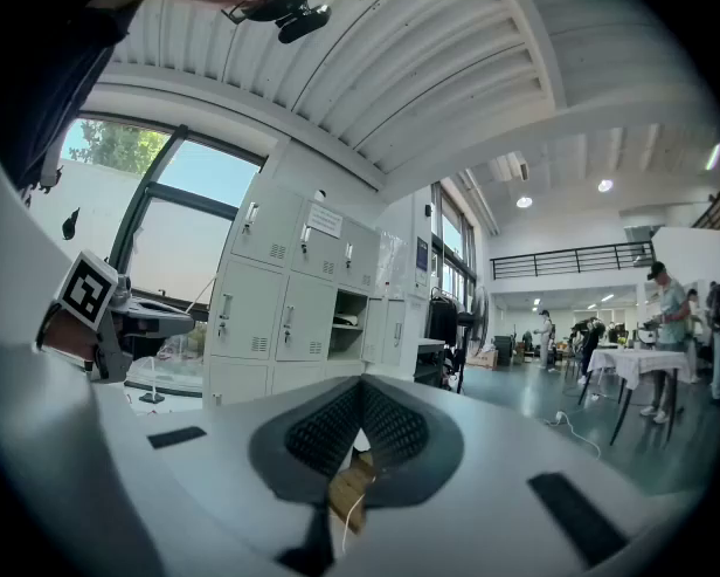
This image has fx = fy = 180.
### Measured from the camera, is pixel x=281, y=143 farther than pixel x=347, y=180? True or false?
false

### Measured from the camera, is pixel x=285, y=364 farther than pixel x=487, y=269? True or false?
false

### Measured from the camera, is pixel x=365, y=124 farther than pixel x=200, y=348? True or false?
true

### what is distance of pixel x=223, y=248 to the camera
In m, please.
1.25 m

### I'm wondering how far pixel x=281, y=143 is from pixel x=200, y=348. In m, please.
1.82 m

### Pixel x=285, y=364 to pixel x=223, y=248, how far in m?
1.14 m

